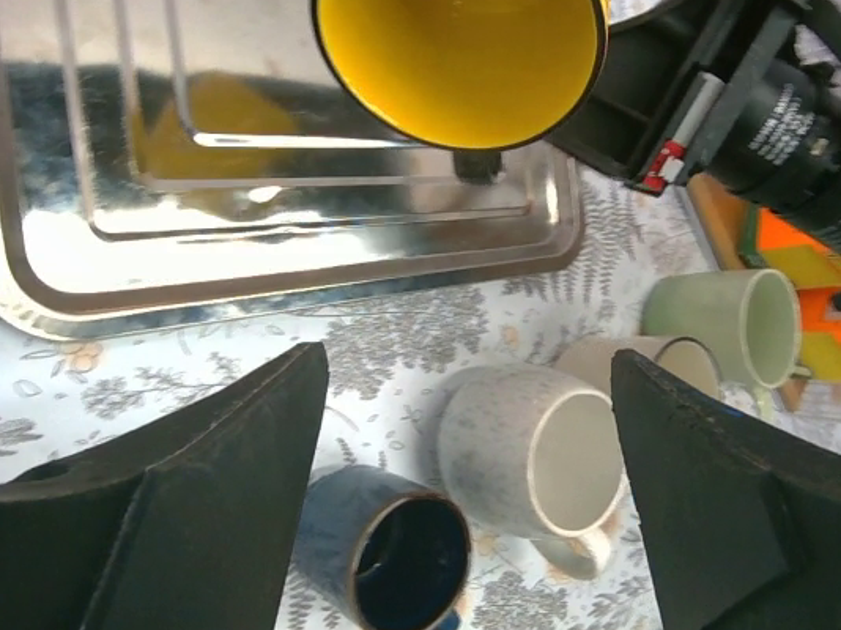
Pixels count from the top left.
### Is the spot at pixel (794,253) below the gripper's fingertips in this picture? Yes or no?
No.

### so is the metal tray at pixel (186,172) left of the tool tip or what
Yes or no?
Yes

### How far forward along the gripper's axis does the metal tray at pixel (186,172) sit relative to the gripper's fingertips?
Close to 14.3 cm.

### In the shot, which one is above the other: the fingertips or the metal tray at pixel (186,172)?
The metal tray at pixel (186,172) appears above the fingertips in the shot.

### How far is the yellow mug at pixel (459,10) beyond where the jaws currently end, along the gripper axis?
Something like 12.8 cm.

